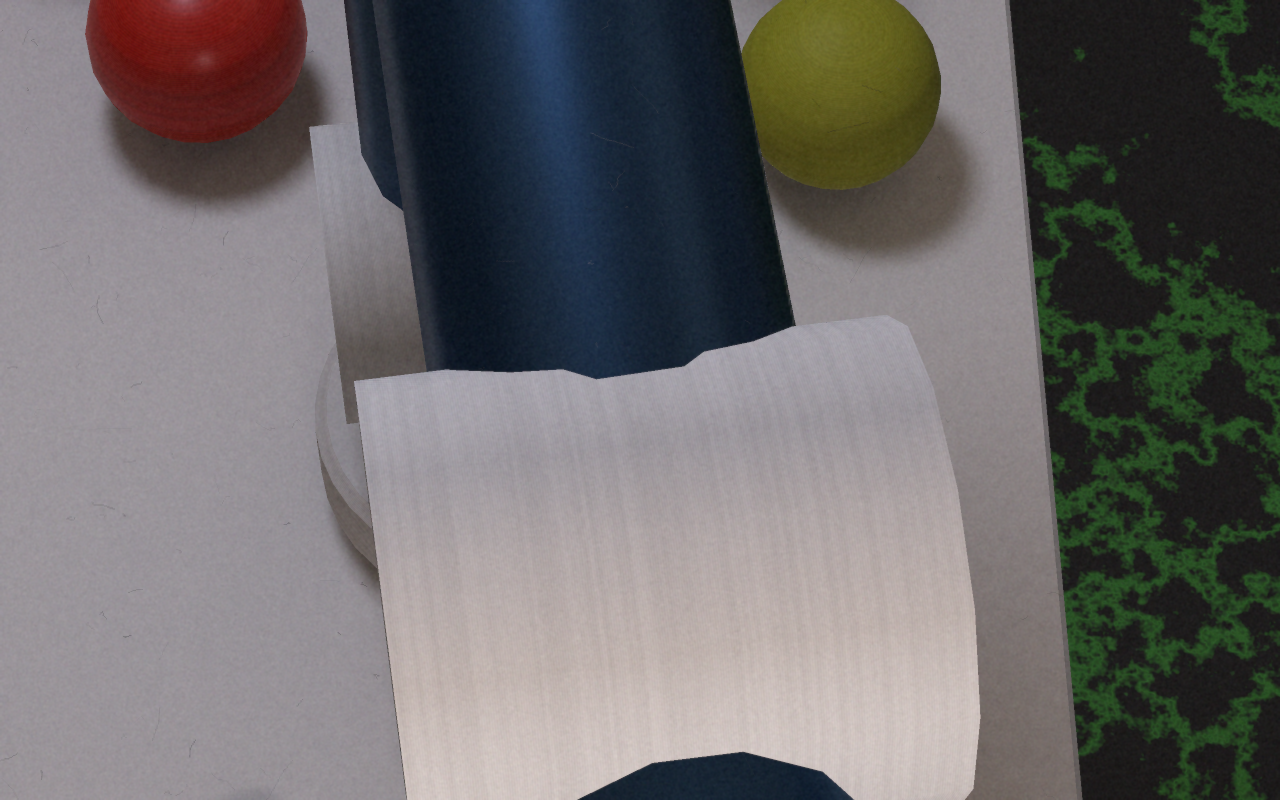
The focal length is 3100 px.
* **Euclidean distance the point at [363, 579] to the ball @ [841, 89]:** 224 millimetres
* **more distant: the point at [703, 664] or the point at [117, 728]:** the point at [117, 728]
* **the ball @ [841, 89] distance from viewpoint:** 1020 millimetres
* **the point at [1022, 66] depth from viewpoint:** 2203 millimetres
